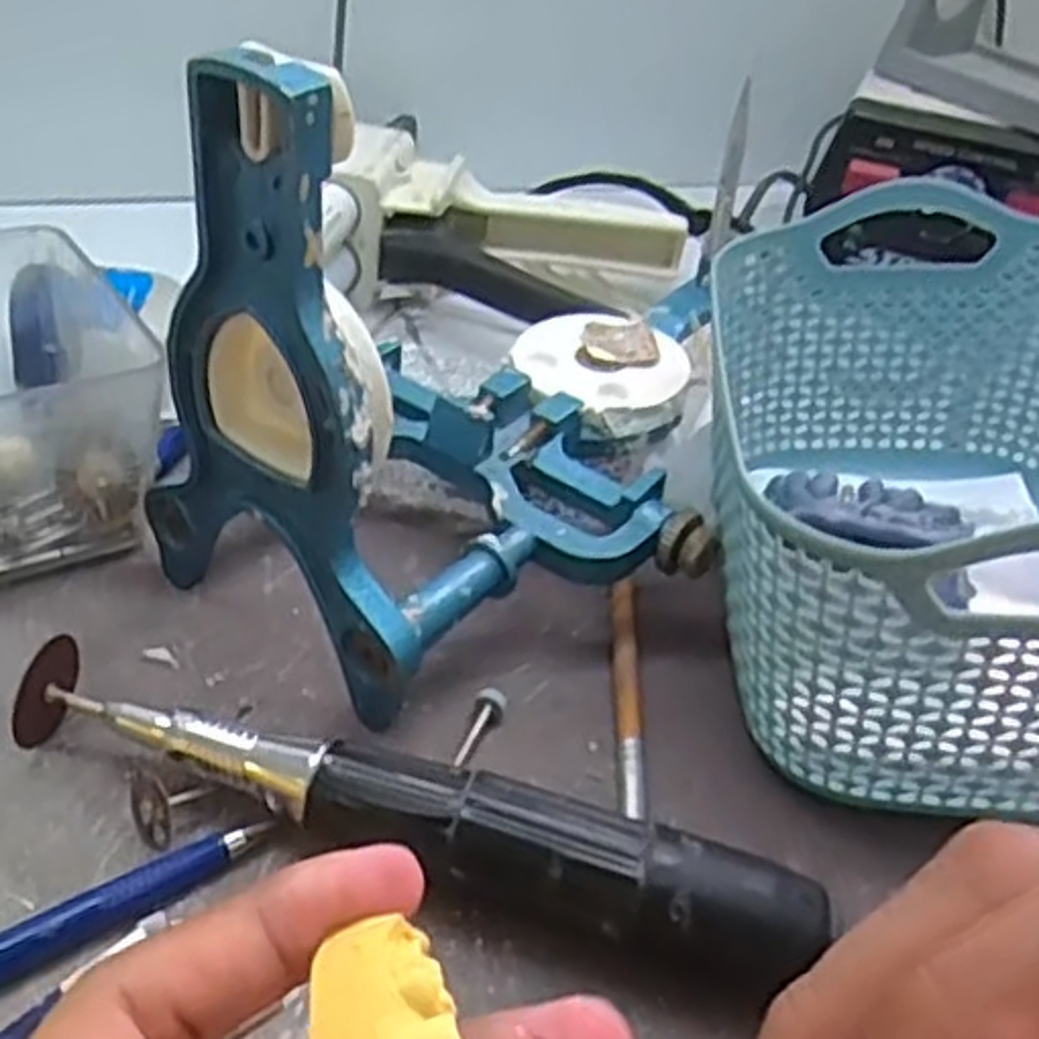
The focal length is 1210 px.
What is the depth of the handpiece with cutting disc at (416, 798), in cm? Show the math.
Endpoints: (19, 685), (828, 945)
Actual size ≈ 18.1 cm
Size in the image = √((828 − 19)² + (945 − 685)²) = 850 px
Depth = focal length × actual size / size in the image = 1210 × 18.1 / 850 = 25.8 cm
